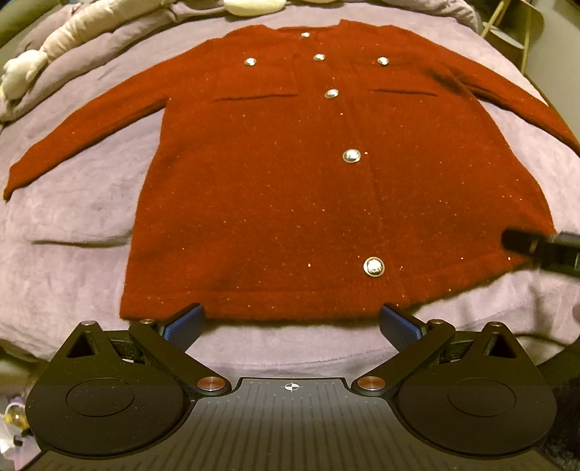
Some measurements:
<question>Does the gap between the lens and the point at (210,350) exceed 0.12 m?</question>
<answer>yes</answer>
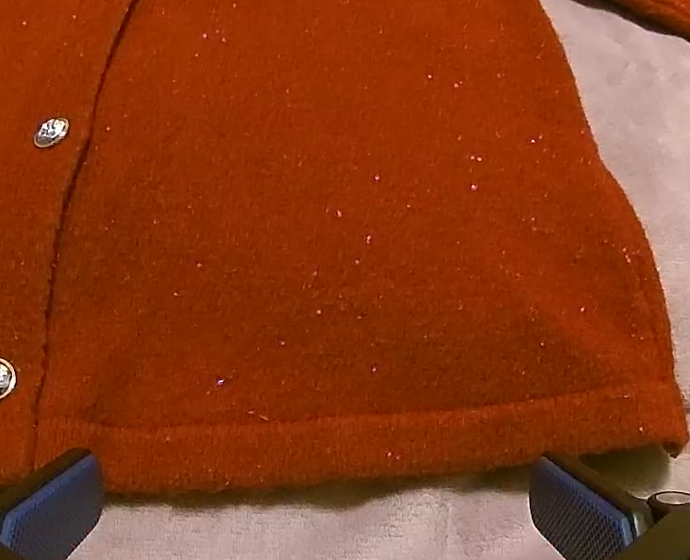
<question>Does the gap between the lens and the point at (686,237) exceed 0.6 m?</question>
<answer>no</answer>
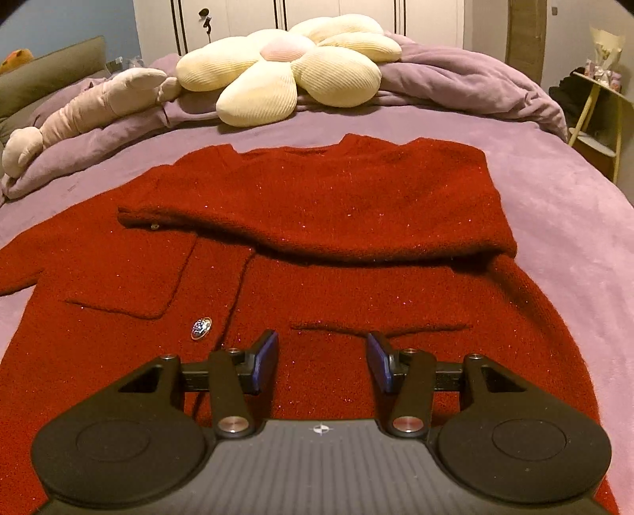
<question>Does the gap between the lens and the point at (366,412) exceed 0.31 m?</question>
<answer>no</answer>
